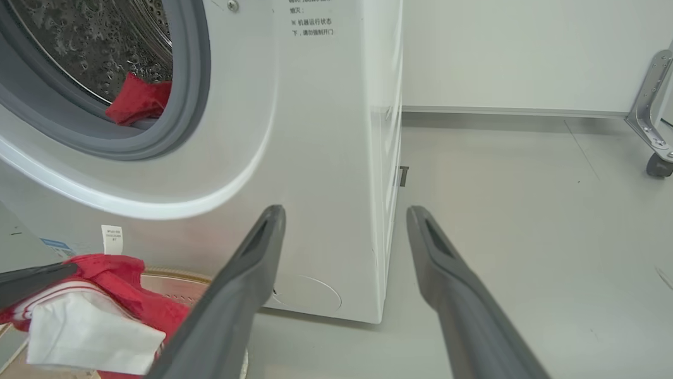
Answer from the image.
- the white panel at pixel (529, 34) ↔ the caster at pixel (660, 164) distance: 380 mm
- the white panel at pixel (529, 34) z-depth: 668 mm
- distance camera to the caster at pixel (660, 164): 614 mm
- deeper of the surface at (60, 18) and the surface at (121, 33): The surface at (121, 33)
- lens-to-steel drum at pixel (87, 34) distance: 484 mm
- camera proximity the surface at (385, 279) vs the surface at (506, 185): The surface at (385, 279)
